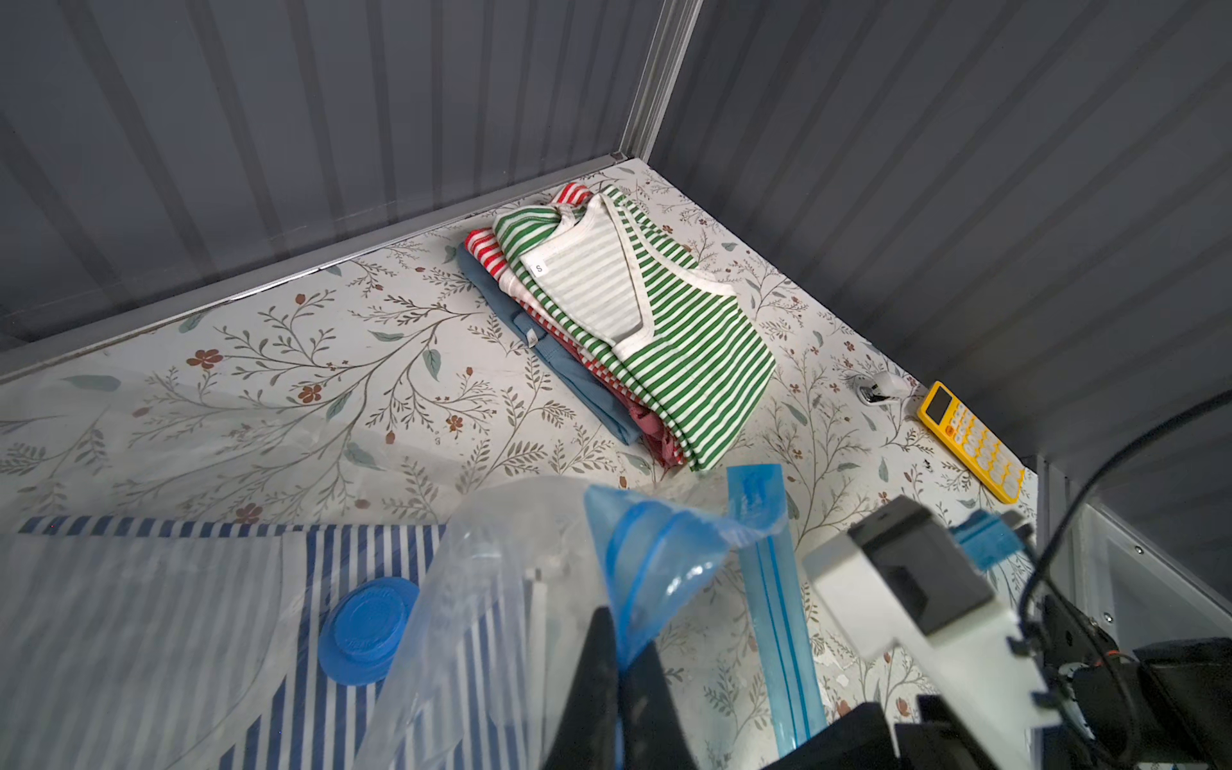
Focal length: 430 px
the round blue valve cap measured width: 4.5 centimetres
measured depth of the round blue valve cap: 24.3 centimetres
